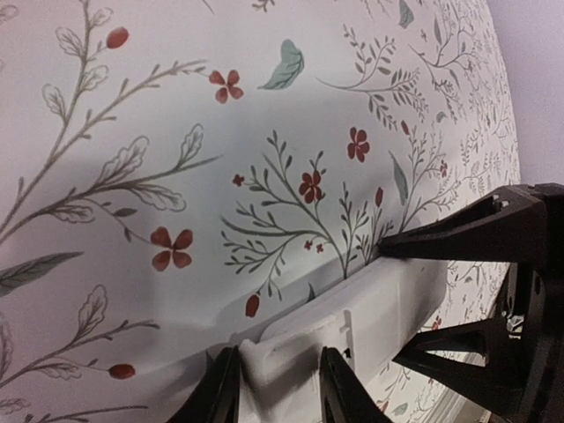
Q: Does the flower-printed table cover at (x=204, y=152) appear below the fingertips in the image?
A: No.
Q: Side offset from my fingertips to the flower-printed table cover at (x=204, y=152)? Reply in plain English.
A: The left/right displacement of the flower-printed table cover at (x=204, y=152) relative to the tool tip is 2.3 cm left.
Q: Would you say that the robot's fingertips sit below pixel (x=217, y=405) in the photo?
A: No.
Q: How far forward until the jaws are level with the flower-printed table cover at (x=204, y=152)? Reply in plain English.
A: Looking down the gripper's axis, the fingertips are behind the flower-printed table cover at (x=204, y=152) by 2.6 cm.
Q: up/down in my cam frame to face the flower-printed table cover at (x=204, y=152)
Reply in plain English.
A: To line up on the flower-printed table cover at (x=204, y=152), the camera view shows the gripper should go up.
